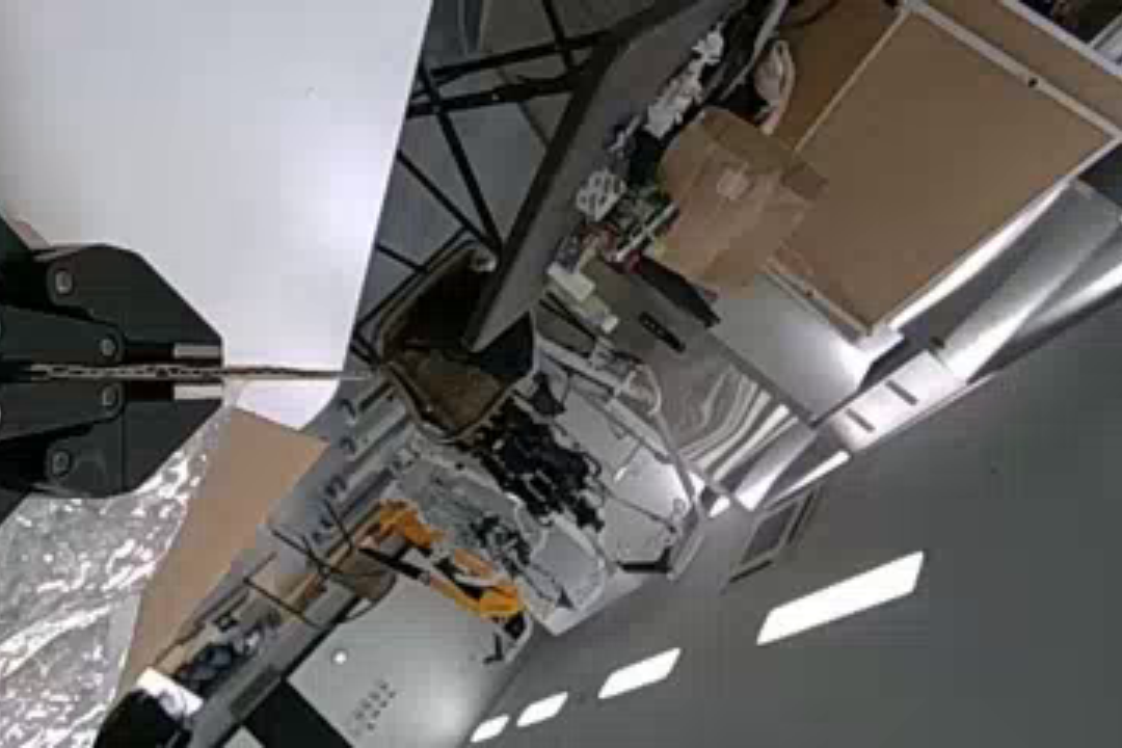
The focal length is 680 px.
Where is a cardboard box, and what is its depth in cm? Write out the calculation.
Pixel: (743, 185)
Endpoints: (673, 269), (769, 138)
Apparent size = sqrt((769 - 673)^2 + (269 - 138)^2) = 162 px
True size ≈ 36.7 cm
Distance = focal length * true size / apparent size = 680 * 36.7 / 162 = 154.0 cm
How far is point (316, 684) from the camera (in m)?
9.241
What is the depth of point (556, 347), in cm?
360.5
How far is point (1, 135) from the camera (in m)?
0.241
